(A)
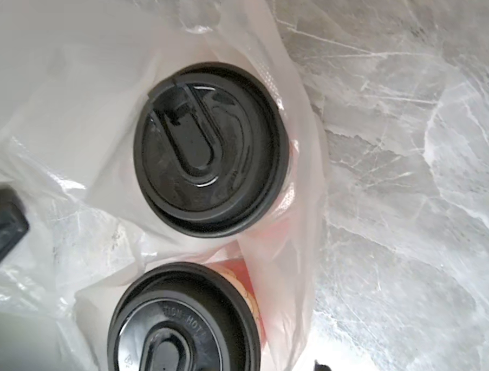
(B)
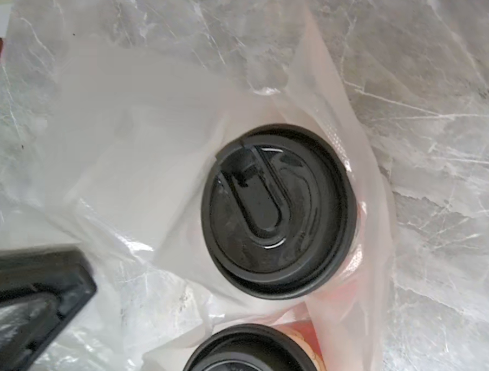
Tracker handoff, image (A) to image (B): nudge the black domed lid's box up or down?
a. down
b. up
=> a. down
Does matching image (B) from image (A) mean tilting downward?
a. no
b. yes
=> a. no
